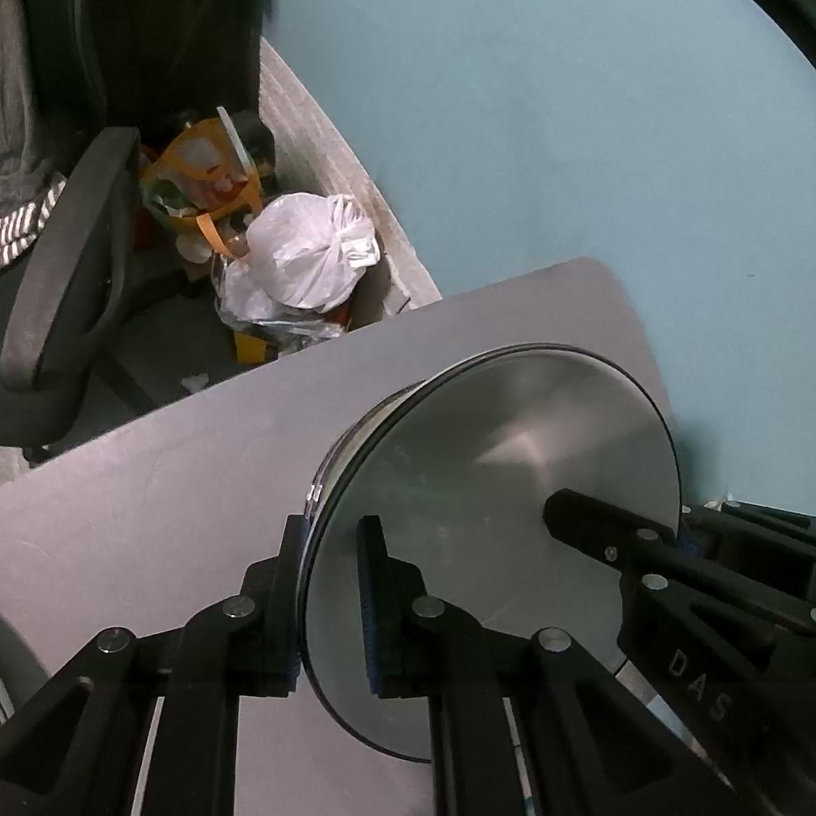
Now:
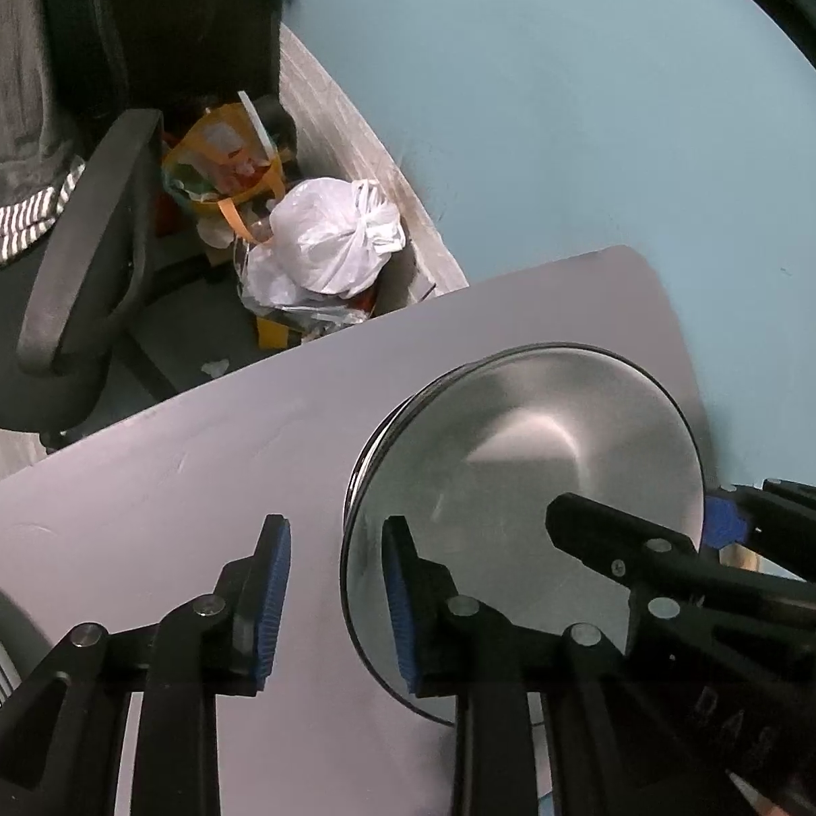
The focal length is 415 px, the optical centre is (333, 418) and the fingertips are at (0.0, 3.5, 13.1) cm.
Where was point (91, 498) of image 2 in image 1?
[74, 510]
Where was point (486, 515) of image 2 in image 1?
[459, 517]
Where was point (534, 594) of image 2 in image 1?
[502, 599]
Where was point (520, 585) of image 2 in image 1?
[489, 590]
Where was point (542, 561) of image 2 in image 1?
[510, 567]
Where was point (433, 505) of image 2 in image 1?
[407, 506]
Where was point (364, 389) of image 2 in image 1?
[334, 400]
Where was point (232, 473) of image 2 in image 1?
[210, 484]
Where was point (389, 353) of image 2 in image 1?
[366, 364]
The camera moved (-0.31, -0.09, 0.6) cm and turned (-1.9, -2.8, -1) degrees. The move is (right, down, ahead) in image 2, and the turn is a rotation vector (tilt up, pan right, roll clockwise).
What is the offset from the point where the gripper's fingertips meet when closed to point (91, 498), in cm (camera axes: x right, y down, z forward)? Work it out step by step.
Match in image 1: (74, 510)
Lens distortion: too large to triangulate
Depth ≈ 18.6 cm
Right of the camera ≈ -12.5 cm
Down from the camera ≈ 4.2 cm
From the fingertips = (right, down, depth) - fingertips = (-12.5, 4.2, 18.6) - (0.0, 3.5, 13.1) = (-12.5, 0.7, 5.5) cm
Would closing now pinch that exact spot? no
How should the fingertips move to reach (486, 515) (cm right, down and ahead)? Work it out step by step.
Match in image 1: (459, 517)
Lens distortion: too large to triangulate
Depth ≈ 14.4 cm
Right of the camera ≈ 5.7 cm
Down from the camera ≈ 3.6 cm
From the fingertips = (right, down, depth) - fingertips = (5.7, 3.6, 14.4) - (0.0, 3.5, 13.1) = (5.7, 0.1, 1.3) cm
Would closing now pinch that exact spot? no
